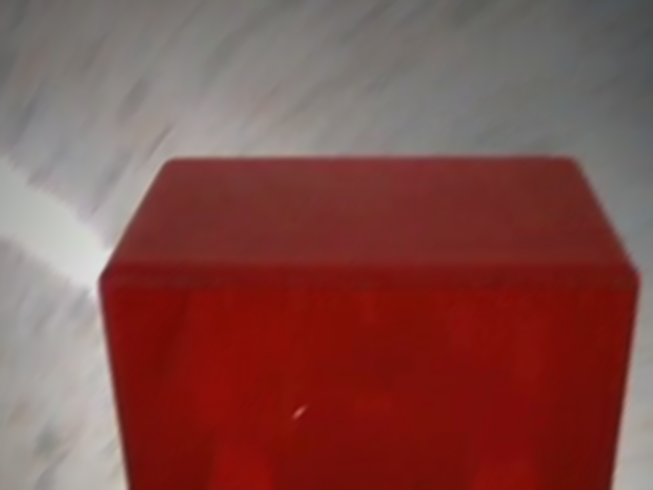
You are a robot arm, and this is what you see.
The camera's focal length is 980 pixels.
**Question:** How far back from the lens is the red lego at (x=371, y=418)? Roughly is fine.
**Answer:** 0.06 m

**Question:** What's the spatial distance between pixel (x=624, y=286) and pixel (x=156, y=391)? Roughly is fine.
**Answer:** 0.03 m

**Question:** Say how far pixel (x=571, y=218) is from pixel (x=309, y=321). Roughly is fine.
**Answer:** 0.02 m

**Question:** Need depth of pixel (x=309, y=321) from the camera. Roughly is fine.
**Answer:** 0.06 m

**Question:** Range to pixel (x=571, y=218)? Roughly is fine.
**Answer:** 0.07 m

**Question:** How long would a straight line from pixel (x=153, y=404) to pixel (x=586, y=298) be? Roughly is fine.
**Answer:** 0.03 m

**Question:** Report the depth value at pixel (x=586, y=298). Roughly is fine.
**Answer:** 0.06 m

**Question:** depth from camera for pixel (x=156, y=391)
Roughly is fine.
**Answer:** 0.06 m

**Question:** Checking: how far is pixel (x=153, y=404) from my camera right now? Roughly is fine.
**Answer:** 0.06 m

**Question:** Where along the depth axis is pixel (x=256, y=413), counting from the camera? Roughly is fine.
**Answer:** 0.06 m

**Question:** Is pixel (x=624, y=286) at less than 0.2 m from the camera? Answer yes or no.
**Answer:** yes

